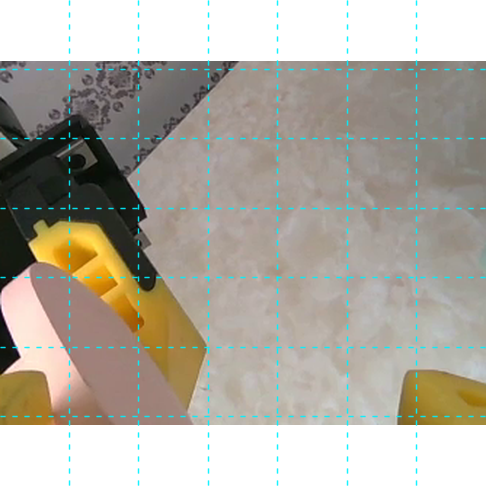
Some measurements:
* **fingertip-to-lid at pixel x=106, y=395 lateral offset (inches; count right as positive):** -0.8
